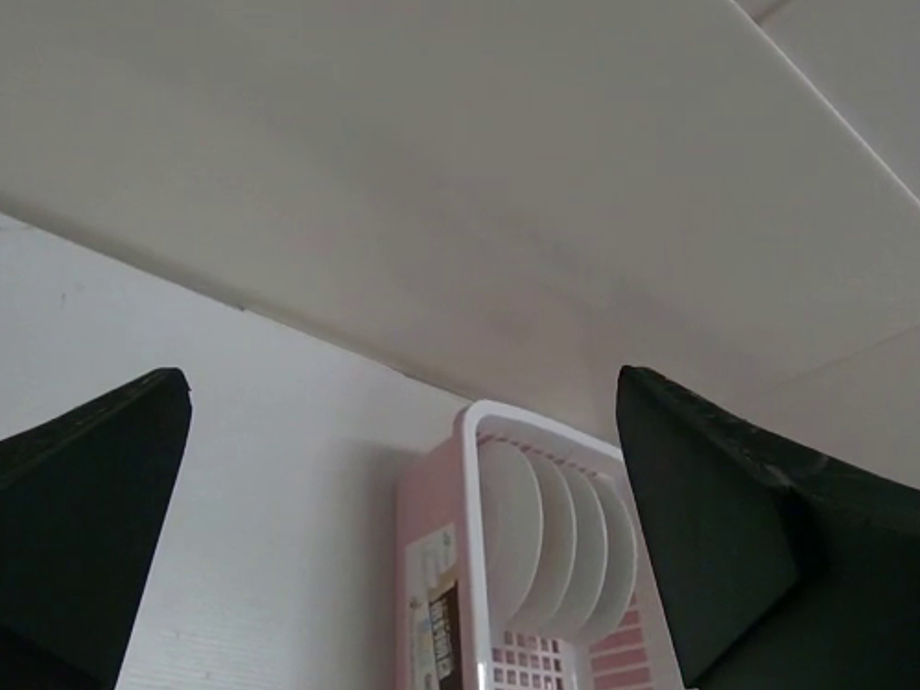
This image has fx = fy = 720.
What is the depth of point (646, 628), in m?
0.794
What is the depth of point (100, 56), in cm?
53.8
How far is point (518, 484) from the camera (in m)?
0.687
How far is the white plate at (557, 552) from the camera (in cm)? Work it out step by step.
Physical span ≈ 14.8 cm
Edges: (539, 627), (555, 467)
Apparent span = √((555 - 539)² + (627 - 467)²) = 161 px
Depth = focal length × physical span / apparent span = 720 × 14.8 / 161 = 66.2 cm
